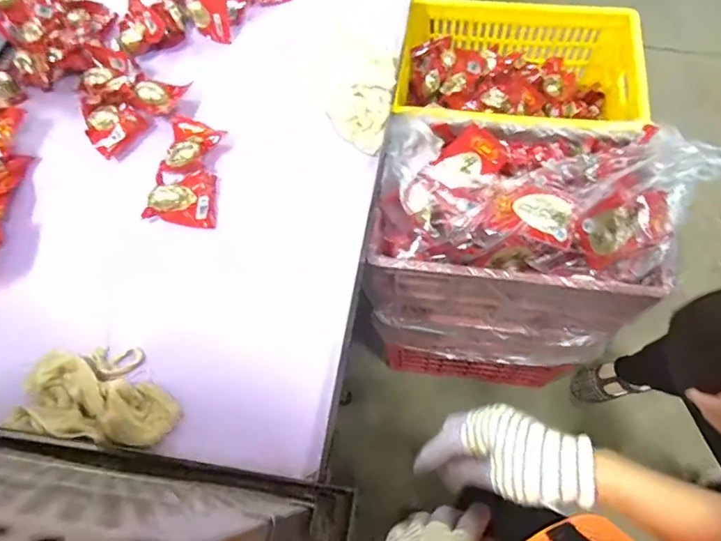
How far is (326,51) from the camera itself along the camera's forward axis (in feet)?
3.064

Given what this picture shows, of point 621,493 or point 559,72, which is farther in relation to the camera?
point 559,72

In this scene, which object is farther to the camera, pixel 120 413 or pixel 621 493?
pixel 120 413

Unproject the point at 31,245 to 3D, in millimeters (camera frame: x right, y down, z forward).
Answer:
(-503, -39, 758)

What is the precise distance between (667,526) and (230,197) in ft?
2.299

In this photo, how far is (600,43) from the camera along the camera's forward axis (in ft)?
3.271

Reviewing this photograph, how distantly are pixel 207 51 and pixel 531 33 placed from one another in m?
0.673

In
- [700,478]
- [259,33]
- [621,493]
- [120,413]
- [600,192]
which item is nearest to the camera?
[621,493]

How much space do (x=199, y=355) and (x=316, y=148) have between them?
39.0cm

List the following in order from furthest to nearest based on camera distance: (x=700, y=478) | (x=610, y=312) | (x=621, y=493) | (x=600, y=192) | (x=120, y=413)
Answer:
(x=700, y=478)
(x=610, y=312)
(x=600, y=192)
(x=120, y=413)
(x=621, y=493)

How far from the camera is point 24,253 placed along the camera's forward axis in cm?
74.7

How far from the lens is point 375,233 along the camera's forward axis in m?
0.780

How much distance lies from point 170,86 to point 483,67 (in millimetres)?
603

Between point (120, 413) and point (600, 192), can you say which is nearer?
point (120, 413)

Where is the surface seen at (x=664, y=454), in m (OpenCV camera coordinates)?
(0.814, 0.492, 1.225)

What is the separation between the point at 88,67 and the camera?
2.964ft

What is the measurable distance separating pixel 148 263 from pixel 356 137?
389 millimetres

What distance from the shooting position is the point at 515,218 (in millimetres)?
720

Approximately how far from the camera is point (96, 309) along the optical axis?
71.4 cm

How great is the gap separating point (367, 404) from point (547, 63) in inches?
40.07

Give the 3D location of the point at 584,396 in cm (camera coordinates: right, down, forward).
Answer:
(63.8, 35.9, 131.7)

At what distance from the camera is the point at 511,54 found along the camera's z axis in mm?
1031

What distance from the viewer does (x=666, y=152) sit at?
0.693m
